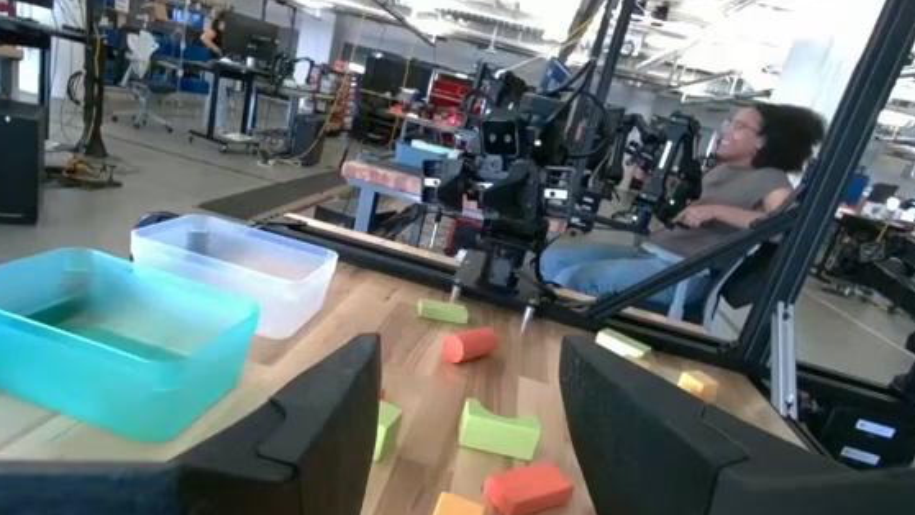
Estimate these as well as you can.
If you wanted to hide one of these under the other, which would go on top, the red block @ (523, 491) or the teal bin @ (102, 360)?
the teal bin
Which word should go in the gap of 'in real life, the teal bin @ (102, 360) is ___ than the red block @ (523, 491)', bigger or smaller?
bigger
